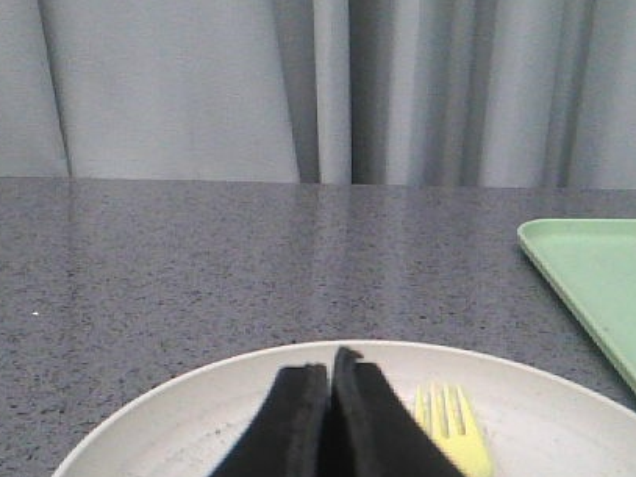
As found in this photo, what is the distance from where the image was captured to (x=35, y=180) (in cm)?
64.4

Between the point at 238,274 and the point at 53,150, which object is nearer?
the point at 238,274

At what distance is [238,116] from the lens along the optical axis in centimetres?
64.1

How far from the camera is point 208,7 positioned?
2.000ft

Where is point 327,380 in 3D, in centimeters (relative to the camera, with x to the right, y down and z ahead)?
(0.1, 2.2, 11.9)

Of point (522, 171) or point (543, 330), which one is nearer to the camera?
point (543, 330)

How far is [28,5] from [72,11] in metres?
0.033

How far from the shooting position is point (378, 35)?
637 millimetres

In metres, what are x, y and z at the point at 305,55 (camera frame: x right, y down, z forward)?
(-0.010, -0.152, 0.639)

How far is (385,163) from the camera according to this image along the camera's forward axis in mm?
671

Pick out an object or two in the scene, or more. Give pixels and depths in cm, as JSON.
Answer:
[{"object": "dark desk", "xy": [61, 302], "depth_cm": 41.2}]

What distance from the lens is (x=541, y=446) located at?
0.906 feet

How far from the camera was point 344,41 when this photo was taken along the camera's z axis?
2.036ft

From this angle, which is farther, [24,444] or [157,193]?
[157,193]

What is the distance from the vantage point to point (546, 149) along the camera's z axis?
2.192 ft

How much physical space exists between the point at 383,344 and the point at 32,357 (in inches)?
6.44

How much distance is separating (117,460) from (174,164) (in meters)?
0.436

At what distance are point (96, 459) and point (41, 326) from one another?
163 mm
